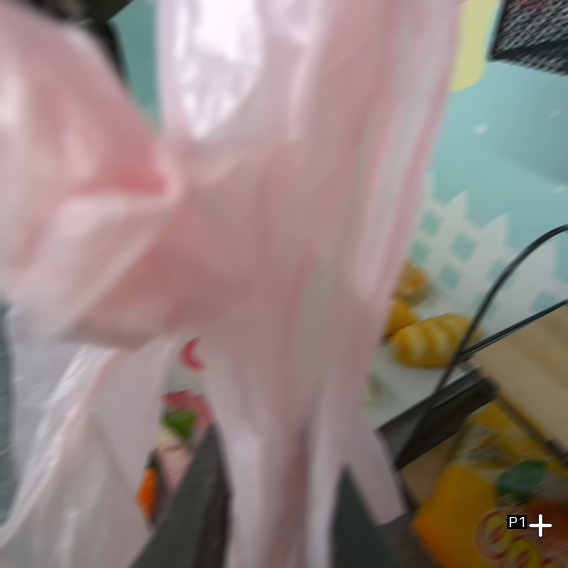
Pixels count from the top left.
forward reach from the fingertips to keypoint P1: 77 mm
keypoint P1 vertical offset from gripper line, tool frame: Down by 187 mm
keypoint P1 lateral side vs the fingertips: Right
